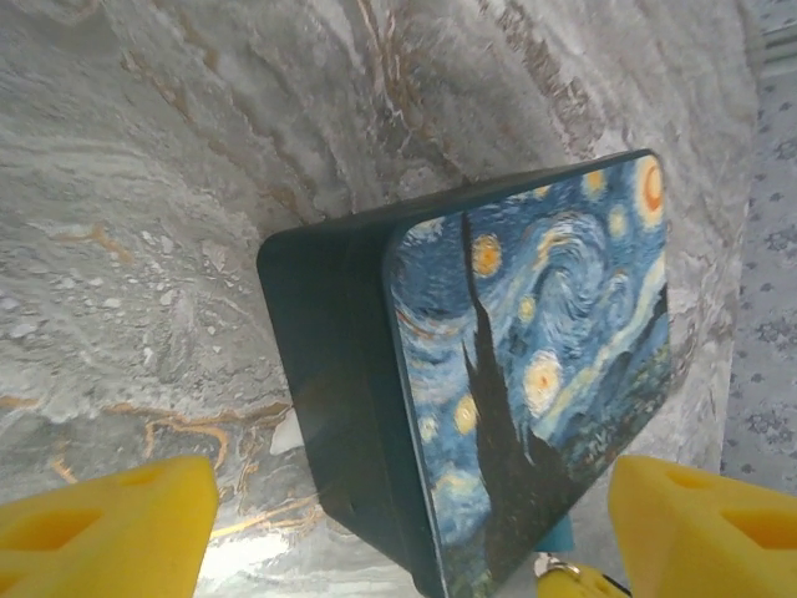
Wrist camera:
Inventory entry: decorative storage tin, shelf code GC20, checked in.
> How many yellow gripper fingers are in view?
Two.
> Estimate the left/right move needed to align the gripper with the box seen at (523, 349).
1.5in to the right
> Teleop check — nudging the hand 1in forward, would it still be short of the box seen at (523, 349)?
yep
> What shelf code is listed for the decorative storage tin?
The listed shelf code is GC20.
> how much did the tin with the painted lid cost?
Can't tell from a photo.
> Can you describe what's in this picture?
A dark box with a Starry Night style painting on its lid sits on a grey marbled surface, with yellow gripper fingers at the bottom edges of the view.
